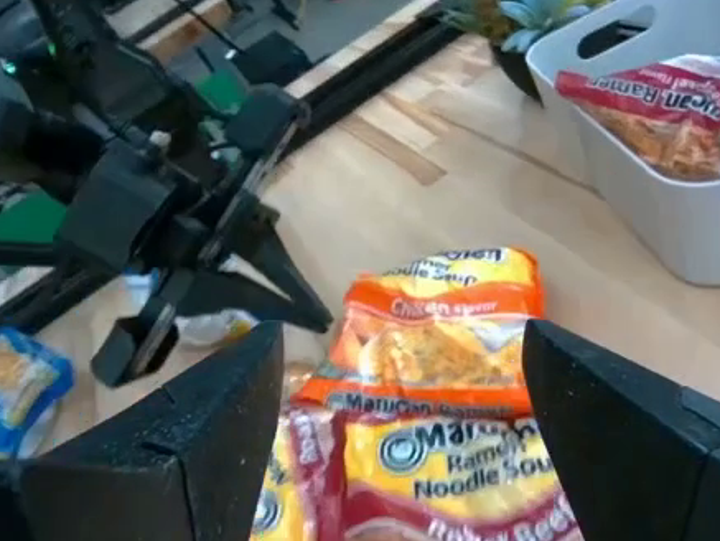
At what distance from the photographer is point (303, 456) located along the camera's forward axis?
0.846 feet

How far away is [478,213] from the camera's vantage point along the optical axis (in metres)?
0.397

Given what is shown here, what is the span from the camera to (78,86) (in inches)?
11.73

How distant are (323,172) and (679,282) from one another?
34.6cm

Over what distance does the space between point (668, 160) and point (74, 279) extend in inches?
22.29

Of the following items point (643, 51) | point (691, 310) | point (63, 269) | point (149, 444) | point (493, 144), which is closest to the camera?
point (149, 444)

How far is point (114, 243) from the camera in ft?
0.791

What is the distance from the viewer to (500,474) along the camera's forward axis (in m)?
0.232

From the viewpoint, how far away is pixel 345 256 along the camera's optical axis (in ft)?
1.417

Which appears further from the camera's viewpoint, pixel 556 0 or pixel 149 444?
pixel 556 0

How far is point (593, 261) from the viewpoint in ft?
1.056

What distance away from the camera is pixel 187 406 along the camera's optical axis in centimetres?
7.1

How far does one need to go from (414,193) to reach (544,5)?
16.7 centimetres

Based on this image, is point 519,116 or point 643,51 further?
point 519,116

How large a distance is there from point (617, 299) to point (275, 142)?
0.680ft

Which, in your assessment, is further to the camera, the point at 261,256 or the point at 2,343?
the point at 2,343

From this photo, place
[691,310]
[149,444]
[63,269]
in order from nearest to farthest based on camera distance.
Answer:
[149,444] → [691,310] → [63,269]

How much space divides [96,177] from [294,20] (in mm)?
3583

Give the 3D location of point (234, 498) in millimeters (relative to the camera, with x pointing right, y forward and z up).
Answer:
(-18, 79, -33)

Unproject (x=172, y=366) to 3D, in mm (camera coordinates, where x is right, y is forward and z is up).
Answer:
(-150, 434, -77)

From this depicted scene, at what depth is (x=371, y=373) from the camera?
28.2cm

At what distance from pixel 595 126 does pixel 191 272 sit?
0.737 ft

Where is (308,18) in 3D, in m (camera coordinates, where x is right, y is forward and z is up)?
(-0.323, 3.383, 1.594)
